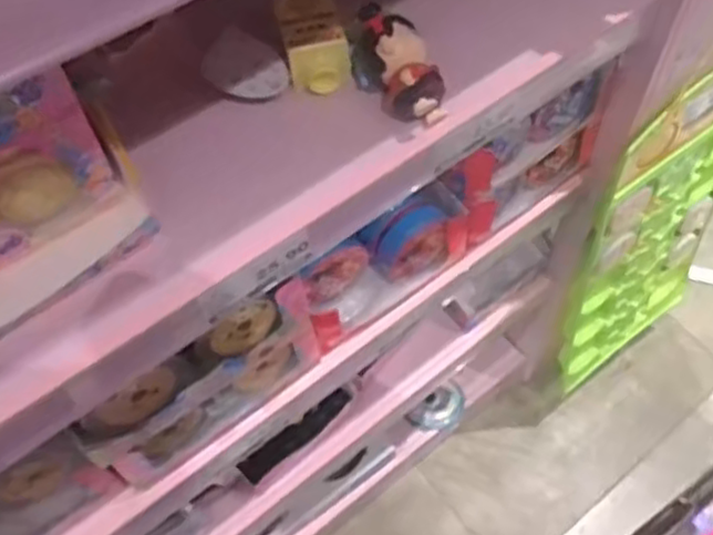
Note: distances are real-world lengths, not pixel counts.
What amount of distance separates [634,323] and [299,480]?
690mm

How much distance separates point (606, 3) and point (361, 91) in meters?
0.257

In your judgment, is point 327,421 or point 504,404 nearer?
point 327,421

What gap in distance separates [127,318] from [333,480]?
824 mm

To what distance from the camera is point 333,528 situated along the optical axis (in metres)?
1.388

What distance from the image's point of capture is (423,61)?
0.594 m

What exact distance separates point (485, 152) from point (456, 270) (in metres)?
0.172

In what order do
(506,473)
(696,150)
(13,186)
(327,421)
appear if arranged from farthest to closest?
(506,473) → (327,421) → (696,150) → (13,186)

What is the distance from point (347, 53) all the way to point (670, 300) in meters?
1.003

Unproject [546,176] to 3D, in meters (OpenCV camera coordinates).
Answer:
(0.225, -0.107, 0.876)

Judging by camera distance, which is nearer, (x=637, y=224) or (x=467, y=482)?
(x=637, y=224)

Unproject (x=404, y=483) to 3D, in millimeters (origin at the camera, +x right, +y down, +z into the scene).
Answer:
(92, 397, 1418)

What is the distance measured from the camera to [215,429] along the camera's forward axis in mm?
762

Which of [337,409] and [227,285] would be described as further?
[337,409]

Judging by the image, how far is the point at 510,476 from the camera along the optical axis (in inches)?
55.83

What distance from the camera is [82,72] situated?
0.643 metres

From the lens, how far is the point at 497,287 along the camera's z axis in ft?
3.727

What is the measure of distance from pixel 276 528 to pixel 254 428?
0.550 meters

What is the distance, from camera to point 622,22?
655 mm

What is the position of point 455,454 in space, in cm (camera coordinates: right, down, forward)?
(19.0, 35.4, 144.6)

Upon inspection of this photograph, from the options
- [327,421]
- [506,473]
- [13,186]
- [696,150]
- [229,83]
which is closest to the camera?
[13,186]

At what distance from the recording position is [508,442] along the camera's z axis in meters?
1.445

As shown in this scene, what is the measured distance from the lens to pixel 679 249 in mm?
1234
